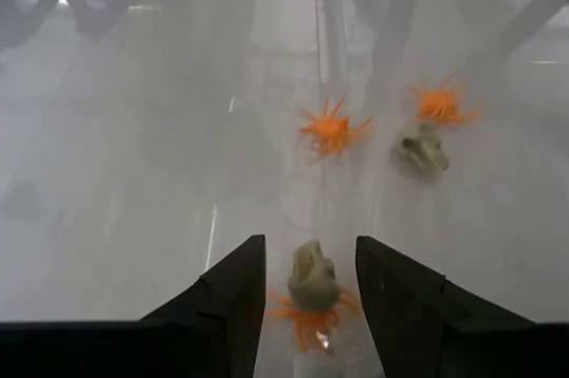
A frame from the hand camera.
[INFO] EE vertical move in image to aim at the small orange spider at pixel x=314, y=323: down
